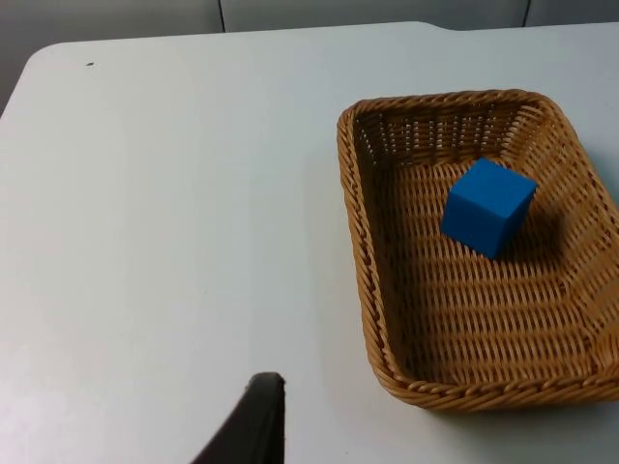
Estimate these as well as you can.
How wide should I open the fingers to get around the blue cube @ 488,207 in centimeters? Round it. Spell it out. seven centimetres
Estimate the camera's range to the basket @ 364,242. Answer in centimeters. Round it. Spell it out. forty-four centimetres
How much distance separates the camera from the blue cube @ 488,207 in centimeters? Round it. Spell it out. forty-six centimetres
